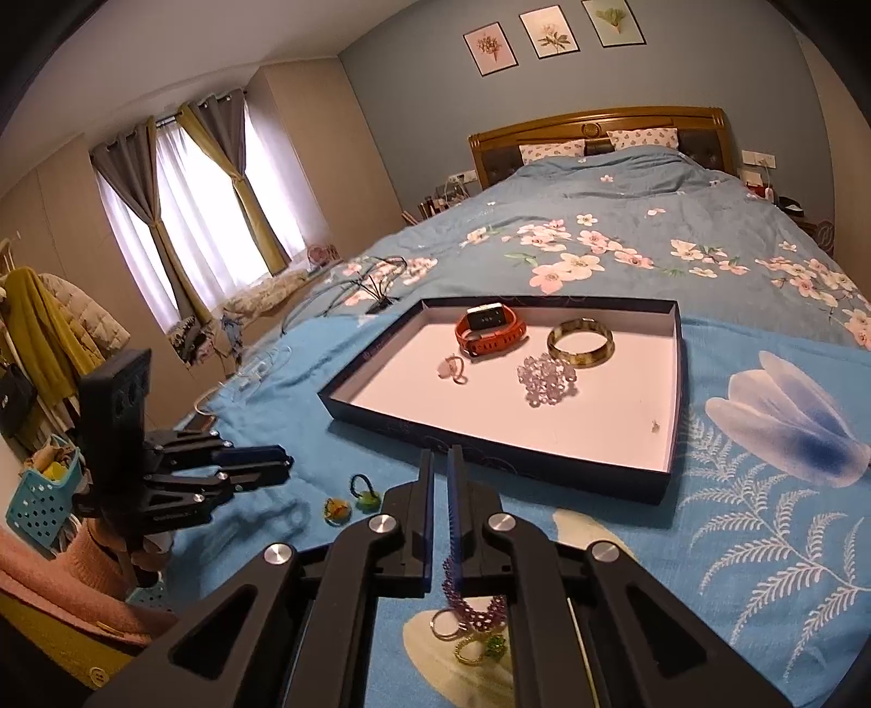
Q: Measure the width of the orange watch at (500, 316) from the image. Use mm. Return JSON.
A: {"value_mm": 73}
